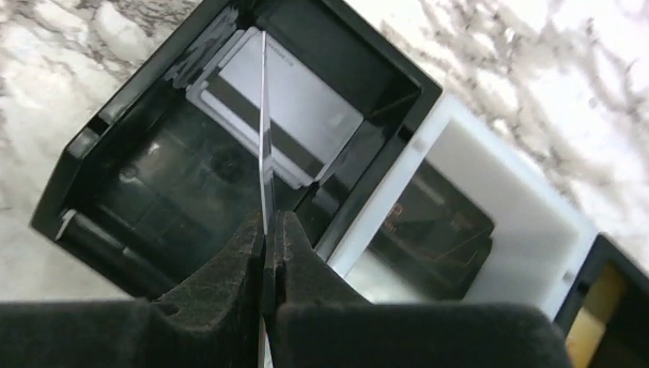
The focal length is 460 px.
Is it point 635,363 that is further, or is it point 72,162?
point 635,363

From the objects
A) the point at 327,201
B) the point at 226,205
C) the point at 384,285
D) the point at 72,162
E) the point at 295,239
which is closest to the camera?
the point at 295,239

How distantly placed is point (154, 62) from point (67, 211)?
0.269ft

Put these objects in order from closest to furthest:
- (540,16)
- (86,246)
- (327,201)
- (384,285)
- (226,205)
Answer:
1. (86,246)
2. (327,201)
3. (226,205)
4. (384,285)
5. (540,16)

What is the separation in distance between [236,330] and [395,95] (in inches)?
8.35

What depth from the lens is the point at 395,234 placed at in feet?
0.949

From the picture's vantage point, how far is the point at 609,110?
1.267ft

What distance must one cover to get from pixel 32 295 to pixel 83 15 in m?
0.162

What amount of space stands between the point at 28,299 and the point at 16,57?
0.134 m

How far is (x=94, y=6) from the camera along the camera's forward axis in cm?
26.1

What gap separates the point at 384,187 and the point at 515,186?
85 mm

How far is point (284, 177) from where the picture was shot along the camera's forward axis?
28.4 centimetres

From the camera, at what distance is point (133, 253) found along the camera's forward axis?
0.220 meters

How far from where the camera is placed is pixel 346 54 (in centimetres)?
25.2

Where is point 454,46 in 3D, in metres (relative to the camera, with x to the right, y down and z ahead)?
(0.095, -0.101, 0.342)

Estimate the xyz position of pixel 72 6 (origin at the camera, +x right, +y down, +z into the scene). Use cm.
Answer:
(-14.8, -10.4, 25.7)

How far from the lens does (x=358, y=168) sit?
0.240m

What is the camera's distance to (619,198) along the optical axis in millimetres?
382

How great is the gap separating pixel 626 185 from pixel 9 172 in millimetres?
438

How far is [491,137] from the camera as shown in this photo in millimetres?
251

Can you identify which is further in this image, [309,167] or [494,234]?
[494,234]

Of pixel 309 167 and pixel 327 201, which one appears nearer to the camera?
pixel 327 201

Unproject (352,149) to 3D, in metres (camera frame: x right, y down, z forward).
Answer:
(0.016, -0.021, 0.278)
